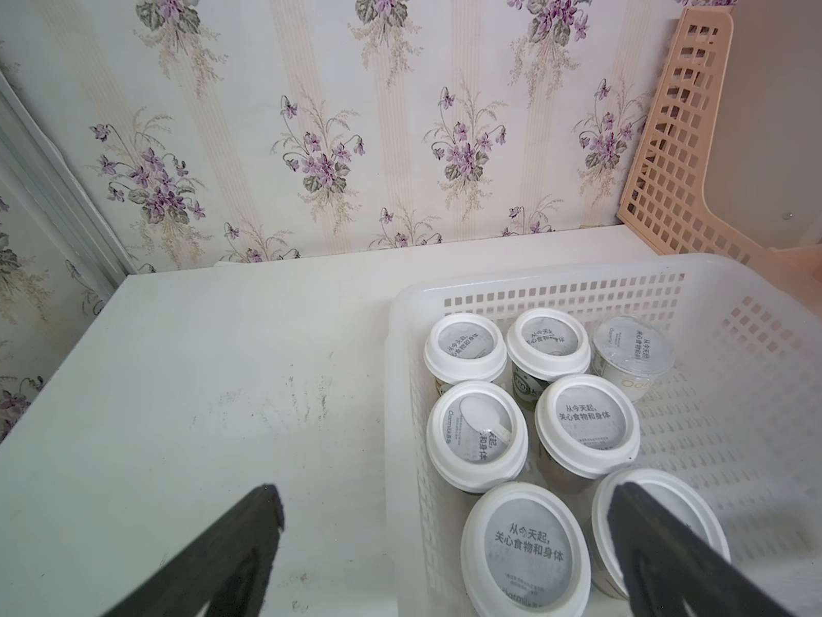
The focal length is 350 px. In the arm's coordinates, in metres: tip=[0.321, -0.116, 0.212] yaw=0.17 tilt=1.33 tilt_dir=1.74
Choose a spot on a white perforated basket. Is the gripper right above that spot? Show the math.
White perforated basket: pixel (777, 420)
Where the gripper would land: (446, 604)
Error right in the image: about 0.288 m
Error up in the image: about 0.127 m
Image right, in the arm's axes = (cos(yaw), sin(yaw)) = (cos(0.17), sin(0.17)) = (0.986, 0.169)
Image up, in the arm's axes = (-sin(yaw), cos(yaw)) = (-0.169, 0.986)
Move = error right * image right + error up * image up = 0.288 * (0.986, 0.169) + 0.127 * (-0.169, 0.986) = (0.263, 0.174) m
Target = tip + move = (0.321, -0.116) + (0.263, 0.174) = (0.584, 0.058) m
Distance to move = sqrt(0.263^2 + 0.174^2) = 0.315 m
Lined up (within 0.02 m)? 0.315 >= 0.02, so no
